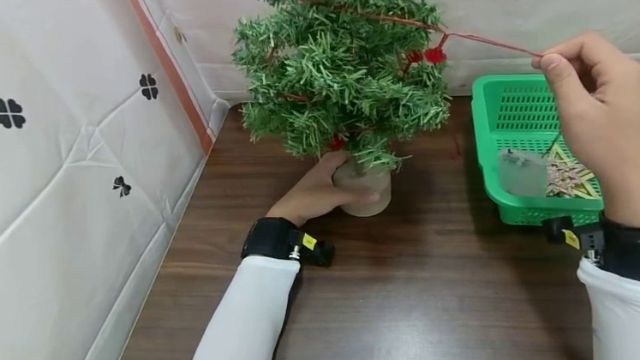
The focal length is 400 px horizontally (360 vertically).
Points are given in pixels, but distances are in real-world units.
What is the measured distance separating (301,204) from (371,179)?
0.10m

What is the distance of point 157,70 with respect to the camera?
57.4 cm

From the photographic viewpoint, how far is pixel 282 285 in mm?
449

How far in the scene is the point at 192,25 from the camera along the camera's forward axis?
1.929 feet

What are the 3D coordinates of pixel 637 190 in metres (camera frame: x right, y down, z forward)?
(0.233, 0.009, 0.271)

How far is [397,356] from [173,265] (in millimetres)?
317

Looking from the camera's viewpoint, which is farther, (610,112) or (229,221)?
(229,221)

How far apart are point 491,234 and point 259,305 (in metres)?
0.30

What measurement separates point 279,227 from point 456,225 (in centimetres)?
23.4

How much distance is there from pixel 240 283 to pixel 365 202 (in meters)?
0.19

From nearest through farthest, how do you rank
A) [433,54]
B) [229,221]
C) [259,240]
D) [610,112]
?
[610,112] → [433,54] → [259,240] → [229,221]

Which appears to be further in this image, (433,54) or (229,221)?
(229,221)

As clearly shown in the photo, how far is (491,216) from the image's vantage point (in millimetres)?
524

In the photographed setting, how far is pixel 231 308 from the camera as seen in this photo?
1.388 ft

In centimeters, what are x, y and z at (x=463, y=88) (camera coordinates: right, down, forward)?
(24.5, -17.5, 65.7)

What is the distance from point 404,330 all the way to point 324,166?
25.4 centimetres

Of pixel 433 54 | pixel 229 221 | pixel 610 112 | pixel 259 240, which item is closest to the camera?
pixel 610 112

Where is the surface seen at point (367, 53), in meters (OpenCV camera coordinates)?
(0.048, -0.143, 0.398)

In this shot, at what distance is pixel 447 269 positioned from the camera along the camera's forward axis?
485 mm

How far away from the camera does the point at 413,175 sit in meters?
0.59

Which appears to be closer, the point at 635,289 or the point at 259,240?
the point at 635,289

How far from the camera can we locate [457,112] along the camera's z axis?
66.4cm

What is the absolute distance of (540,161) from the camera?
40.8cm
